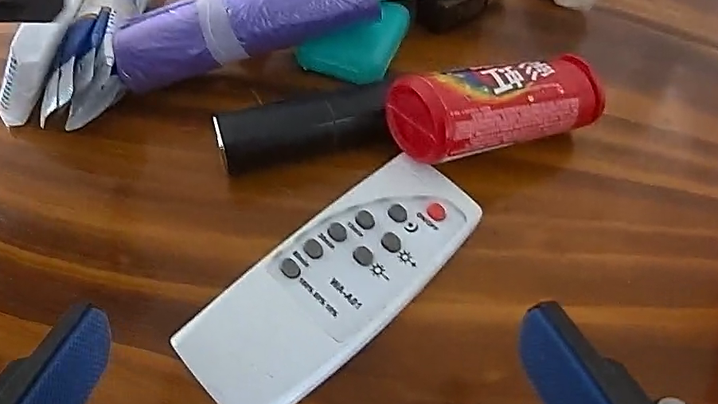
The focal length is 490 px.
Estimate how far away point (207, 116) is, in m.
0.197
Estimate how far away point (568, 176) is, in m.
0.180
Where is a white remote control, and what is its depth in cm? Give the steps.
Position in the image: (331, 291)
Opposite edges: (290, 236), (374, 337)
Size in the image = √((374 - 290)² + (337 - 236)²) = 131 px
Actual size ≈ 4.3 cm
Depth = focal length · actual size / size in the image = 490 · 4.3 / 131 = 16.1 cm
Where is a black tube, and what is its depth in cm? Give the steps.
Position in the image: (299, 126)
Opposite edges: (299, 96), (312, 155)
Size in the image = √((312 - 299)² + (155 - 96)²) = 60 px
Actual size ≈ 2.2 cm
Depth = focal length · actual size / size in the image = 490 · 2.2 / 60 = 18.0 cm
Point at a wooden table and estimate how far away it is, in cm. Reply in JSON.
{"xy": [132, 227], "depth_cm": 16.7}
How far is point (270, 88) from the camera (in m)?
0.207
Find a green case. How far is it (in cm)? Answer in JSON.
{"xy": [355, 42], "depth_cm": 20.0}
